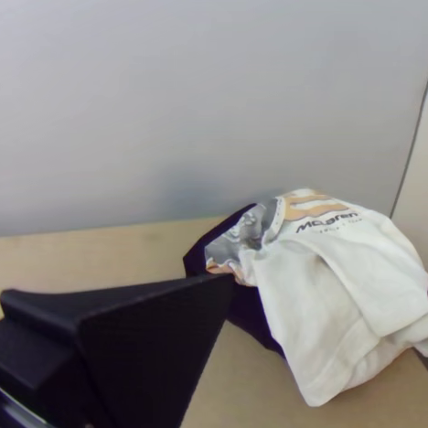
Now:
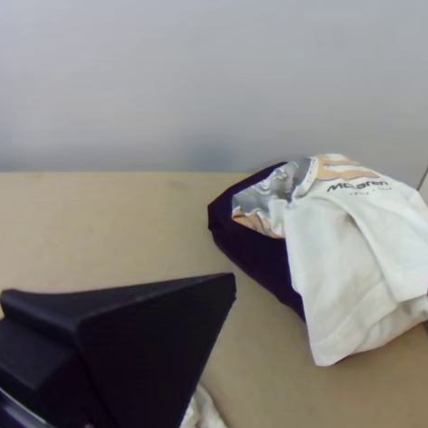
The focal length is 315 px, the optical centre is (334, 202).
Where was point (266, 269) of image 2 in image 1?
[245, 315]
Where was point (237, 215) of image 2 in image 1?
[211, 266]
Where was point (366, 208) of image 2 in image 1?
[336, 246]
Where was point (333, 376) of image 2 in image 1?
[328, 411]
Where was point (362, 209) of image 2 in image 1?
[332, 248]
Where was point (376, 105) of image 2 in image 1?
[339, 130]
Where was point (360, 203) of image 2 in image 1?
[330, 241]
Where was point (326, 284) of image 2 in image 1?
[305, 329]
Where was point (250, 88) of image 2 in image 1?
[211, 130]
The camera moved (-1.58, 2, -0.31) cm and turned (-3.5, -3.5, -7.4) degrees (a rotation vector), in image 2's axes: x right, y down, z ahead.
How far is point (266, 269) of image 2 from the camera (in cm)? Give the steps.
Same point in image 1: (245, 315)
Lens distortion: too large to triangulate
Depth: about 33.7 cm
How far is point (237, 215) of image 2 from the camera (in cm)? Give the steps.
Same point in image 1: (211, 266)
Lens distortion: too large to triangulate
Depth: about 35.9 cm
